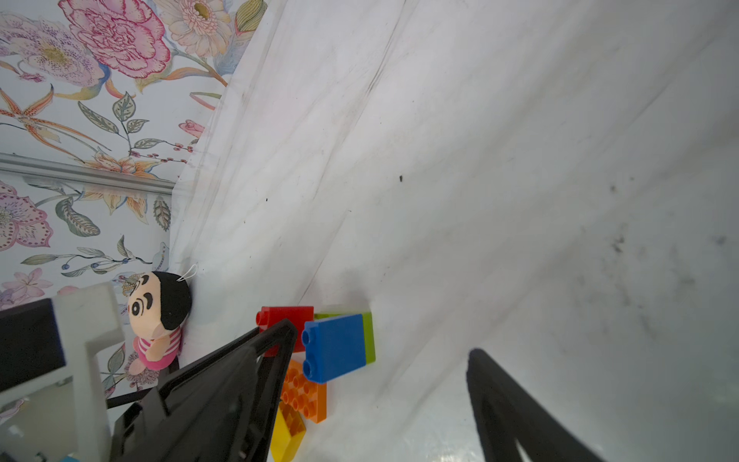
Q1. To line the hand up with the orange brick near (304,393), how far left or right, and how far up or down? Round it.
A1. Left 5 cm; down 13 cm.

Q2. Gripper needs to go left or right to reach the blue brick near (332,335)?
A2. Left.

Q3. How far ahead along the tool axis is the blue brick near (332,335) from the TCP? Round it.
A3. 5 cm.

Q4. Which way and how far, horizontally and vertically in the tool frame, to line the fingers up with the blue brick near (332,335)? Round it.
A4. Left 2 cm; down 4 cm.

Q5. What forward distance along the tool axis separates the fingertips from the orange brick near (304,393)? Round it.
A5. 7 cm.

